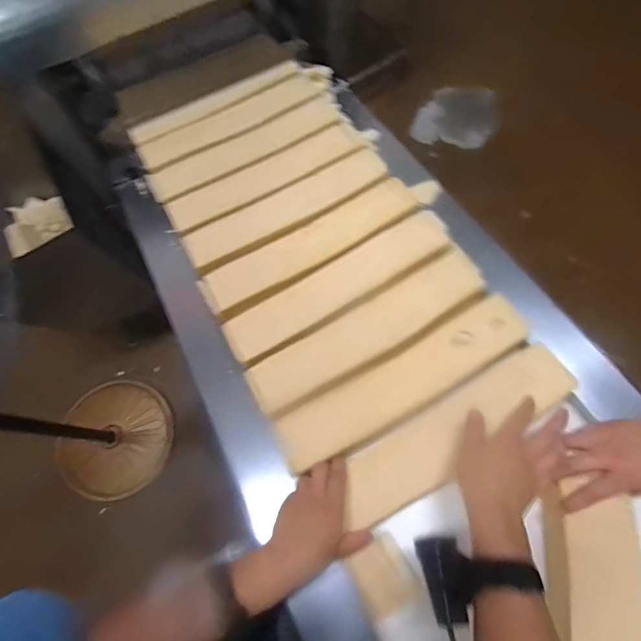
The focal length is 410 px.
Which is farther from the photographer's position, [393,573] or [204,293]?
[204,293]

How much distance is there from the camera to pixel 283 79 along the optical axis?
877 mm

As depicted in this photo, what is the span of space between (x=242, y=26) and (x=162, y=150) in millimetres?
397

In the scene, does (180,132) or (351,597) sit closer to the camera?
(351,597)

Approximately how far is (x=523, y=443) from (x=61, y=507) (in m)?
1.684

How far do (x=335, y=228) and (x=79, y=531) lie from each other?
156.0 cm

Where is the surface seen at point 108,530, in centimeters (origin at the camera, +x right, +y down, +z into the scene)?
(-79.3, 78.6, 154.0)

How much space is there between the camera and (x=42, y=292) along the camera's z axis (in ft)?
3.848

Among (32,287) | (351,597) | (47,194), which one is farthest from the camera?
(47,194)

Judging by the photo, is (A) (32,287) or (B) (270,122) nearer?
(B) (270,122)

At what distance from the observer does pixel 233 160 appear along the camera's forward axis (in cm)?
76.6

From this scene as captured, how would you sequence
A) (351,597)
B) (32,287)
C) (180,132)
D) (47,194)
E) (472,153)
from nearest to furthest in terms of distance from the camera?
(351,597) → (180,132) → (32,287) → (47,194) → (472,153)

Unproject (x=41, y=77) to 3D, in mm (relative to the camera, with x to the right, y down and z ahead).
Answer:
(-482, -421, 712)

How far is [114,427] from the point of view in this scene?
146.3 cm

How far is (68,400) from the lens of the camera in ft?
5.060

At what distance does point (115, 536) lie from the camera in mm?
1549

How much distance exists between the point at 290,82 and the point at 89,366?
1.229m

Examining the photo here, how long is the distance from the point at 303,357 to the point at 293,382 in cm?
3.8

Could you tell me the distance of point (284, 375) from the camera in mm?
585

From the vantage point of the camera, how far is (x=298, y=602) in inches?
19.55

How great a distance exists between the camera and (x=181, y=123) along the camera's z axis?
0.838 metres

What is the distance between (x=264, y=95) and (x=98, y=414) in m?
1.212

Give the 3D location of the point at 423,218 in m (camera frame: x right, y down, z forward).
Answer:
(0.164, -0.163, 0.656)
